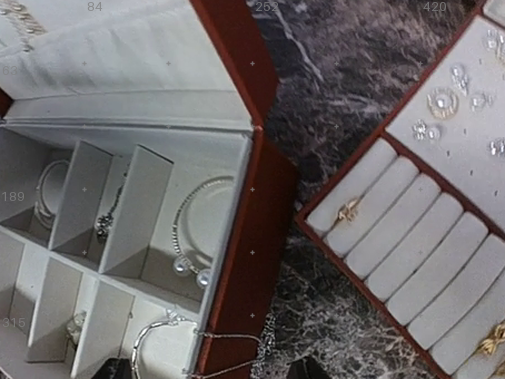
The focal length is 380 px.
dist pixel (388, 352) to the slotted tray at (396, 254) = 2.0 inches.
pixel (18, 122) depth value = 9.8 inches.
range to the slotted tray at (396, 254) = 6.4 inches.
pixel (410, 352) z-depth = 6.5 inches.
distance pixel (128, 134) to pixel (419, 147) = 5.9 inches.
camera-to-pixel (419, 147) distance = 6.6 inches.
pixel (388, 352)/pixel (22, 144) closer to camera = Pixel (388, 352).
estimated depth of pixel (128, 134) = 7.8 inches.
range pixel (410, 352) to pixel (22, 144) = 12.1 inches.
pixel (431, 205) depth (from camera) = 6.3 inches.
